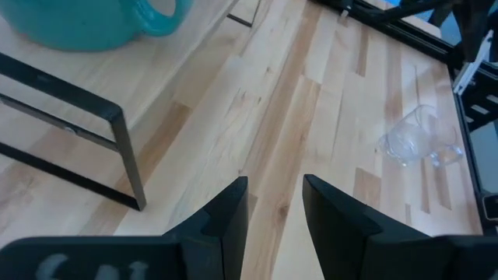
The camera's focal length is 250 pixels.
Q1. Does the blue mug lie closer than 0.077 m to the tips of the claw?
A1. no

